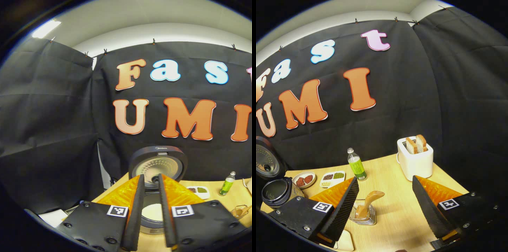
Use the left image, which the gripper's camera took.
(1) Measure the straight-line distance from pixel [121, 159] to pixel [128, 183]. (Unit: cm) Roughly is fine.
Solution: ~103 centimetres
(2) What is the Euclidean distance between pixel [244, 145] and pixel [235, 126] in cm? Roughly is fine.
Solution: ~20 centimetres
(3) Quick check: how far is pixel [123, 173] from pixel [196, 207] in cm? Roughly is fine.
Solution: ~123 centimetres
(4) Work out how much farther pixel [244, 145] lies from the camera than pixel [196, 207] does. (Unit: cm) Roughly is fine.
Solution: ~40 centimetres
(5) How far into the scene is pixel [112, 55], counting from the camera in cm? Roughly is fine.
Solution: ~94 centimetres
